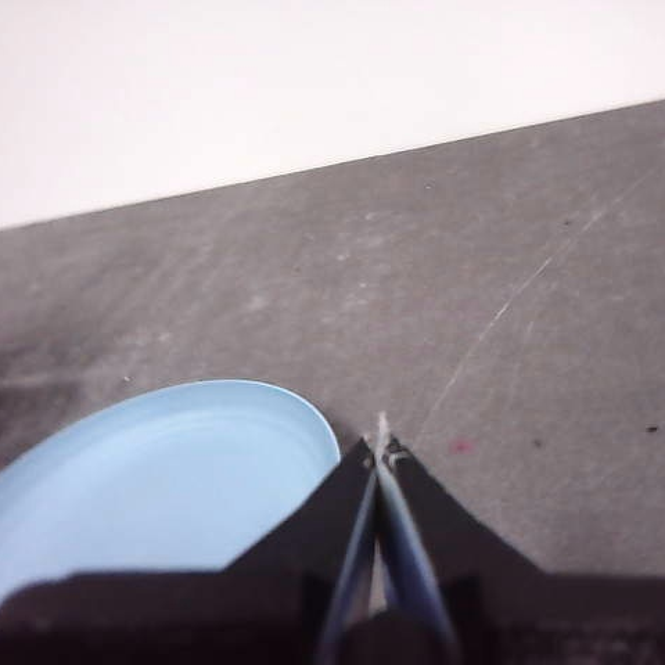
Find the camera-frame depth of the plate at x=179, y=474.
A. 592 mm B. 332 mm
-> B
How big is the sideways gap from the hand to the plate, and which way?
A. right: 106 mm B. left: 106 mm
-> B
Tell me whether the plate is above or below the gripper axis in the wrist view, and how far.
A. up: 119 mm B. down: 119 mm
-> B
